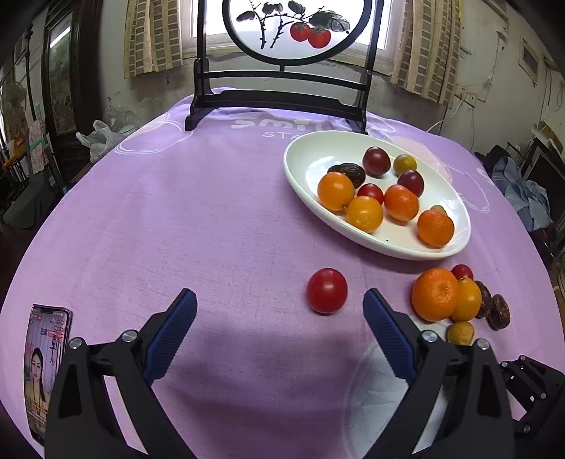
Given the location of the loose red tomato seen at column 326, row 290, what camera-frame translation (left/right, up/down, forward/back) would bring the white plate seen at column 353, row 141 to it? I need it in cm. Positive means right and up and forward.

(-8.8, -18.8, -17.7)

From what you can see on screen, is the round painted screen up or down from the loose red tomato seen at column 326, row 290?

up

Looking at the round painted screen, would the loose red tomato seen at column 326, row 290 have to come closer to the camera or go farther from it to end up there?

farther

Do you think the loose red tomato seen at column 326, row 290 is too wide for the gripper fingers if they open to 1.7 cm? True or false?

True

